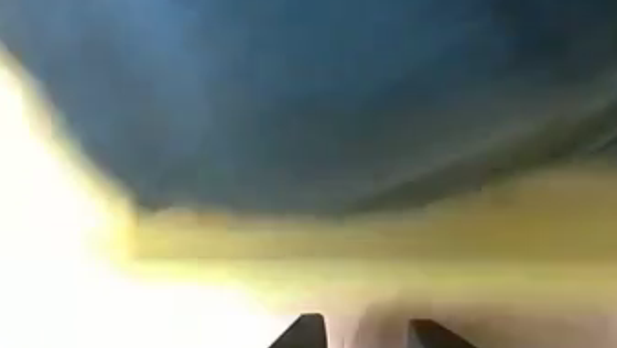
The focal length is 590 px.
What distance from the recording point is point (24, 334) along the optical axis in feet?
0.441

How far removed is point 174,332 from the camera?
12.2 cm

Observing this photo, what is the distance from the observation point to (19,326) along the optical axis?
135mm

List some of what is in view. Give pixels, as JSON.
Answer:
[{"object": "olive cap", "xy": [425, 52]}, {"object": "bin wall", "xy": [462, 235]}]

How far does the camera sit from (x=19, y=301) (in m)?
0.136

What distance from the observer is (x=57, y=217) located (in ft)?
0.438

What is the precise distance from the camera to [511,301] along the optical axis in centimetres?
10.1
